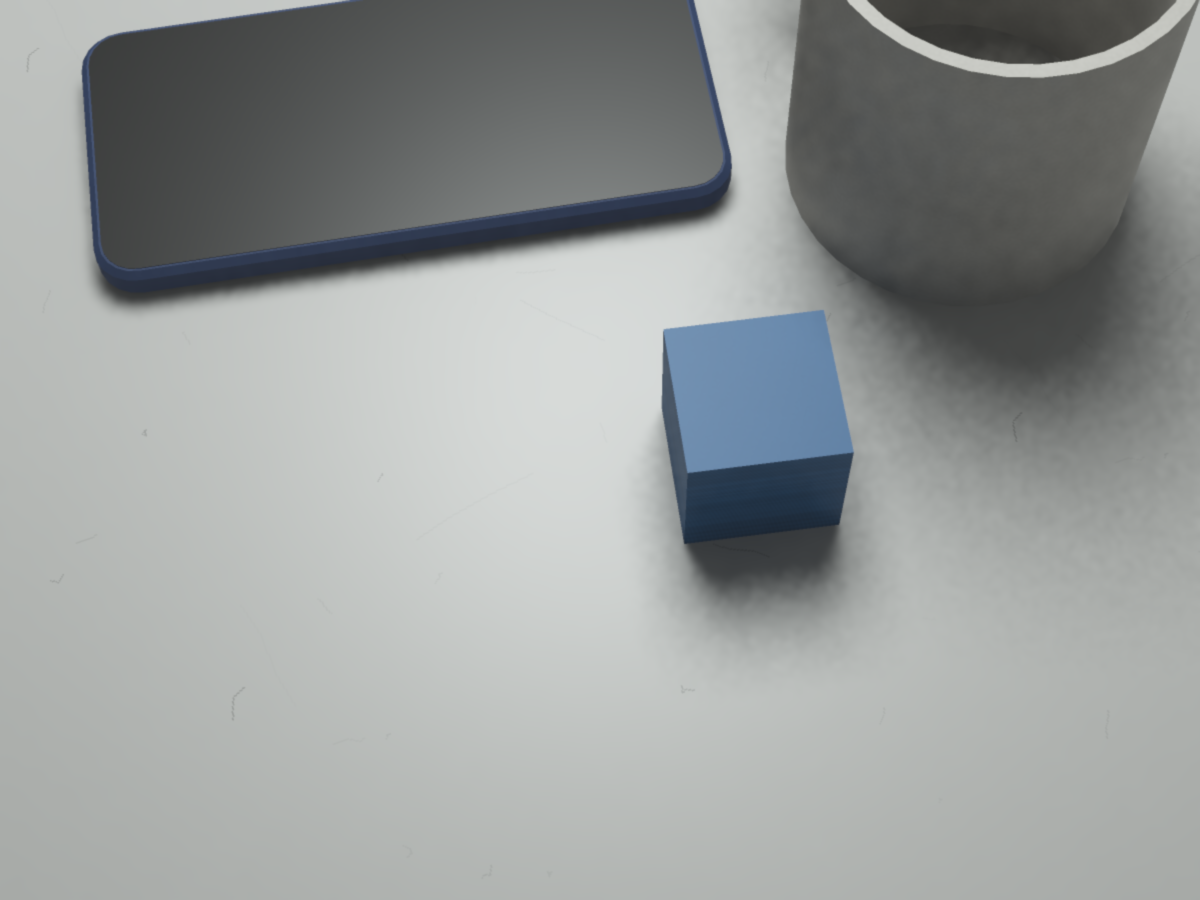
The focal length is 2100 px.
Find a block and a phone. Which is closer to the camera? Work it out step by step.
Block: pixel (755, 426), depth ~ 40.8 cm
Phone: pixel (391, 131), depth ~ 47.1 cm
Depths: 40.8 < 47.1
Answer: block
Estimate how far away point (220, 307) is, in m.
0.460
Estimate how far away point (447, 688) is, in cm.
41.8
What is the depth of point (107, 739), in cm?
41.5
